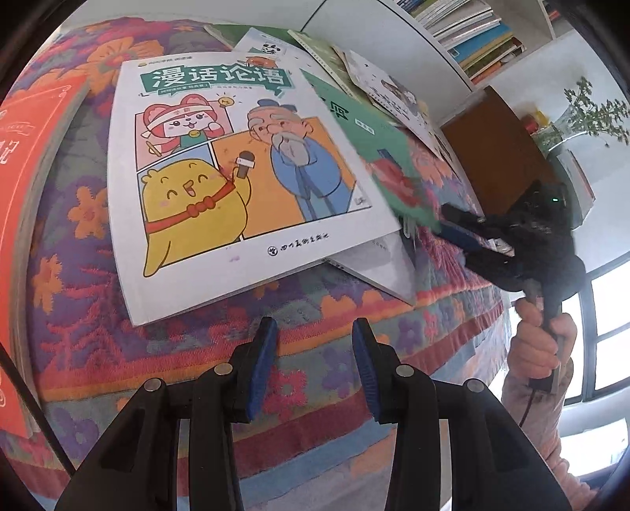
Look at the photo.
Question: What depth does the camera see point x=246, y=219 at? [cm]
Answer: Roughly 11.7 centimetres

Question: Has point x=178, y=232 got more than 20 centimetres of space between it and the camera?
Answer: No

Question: How far would I have to move to get from point x=291, y=270 to the brown cabinet at pixel x=500, y=142 in a straight line? [cm]
Answer: Roughly 68.4 centimetres

Question: does the brown cabinet at pixel x=500, y=142 sit closer to the lens than the white comic book at pixel x=236, y=173 does
Answer: No

Question: How far away from the viewer does the green book at pixel x=386, y=157 sit? [cm]
Answer: Roughly 22.7 centimetres

Question: Is point x=249, y=428 at less than 23 centimetres from the camera?
Answer: Yes

Question: how far is it point x=443, y=316 to the green book at pixel x=386, y=157
[cm]
Answer: Roughly 17.0 centimetres

